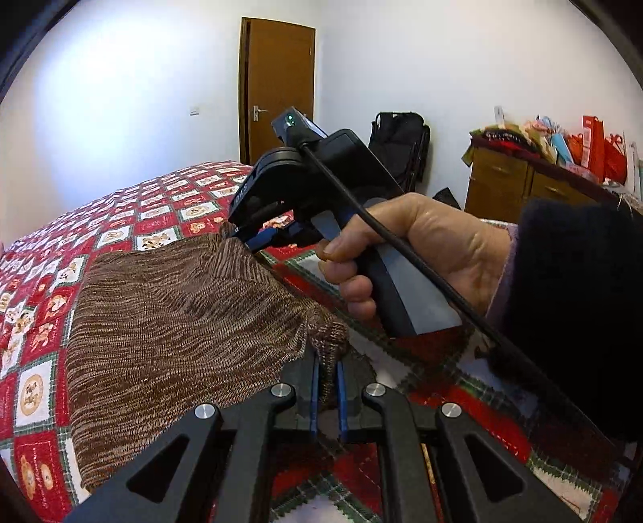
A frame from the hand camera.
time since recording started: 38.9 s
Q: How far away from the viewer does the brown marled knit garment at pixel column 177, row 322 sit? Tell me briefly.
A: 6.1 inches.
Q: Work out how far pixel column 416, row 324 is from the camera's viewpoint. Answer in a sentence.
A: It's 4.6 inches away.
Q: Pixel column 373, row 122 is less than 90 inches from camera, true? Yes or no?
A: yes
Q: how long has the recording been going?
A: 38.9 s
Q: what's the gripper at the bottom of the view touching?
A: it's touching the edge of a brown knit fabric item.
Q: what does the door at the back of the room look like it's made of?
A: it looks like it's made of brown wood.
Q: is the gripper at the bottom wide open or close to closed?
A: close to closed
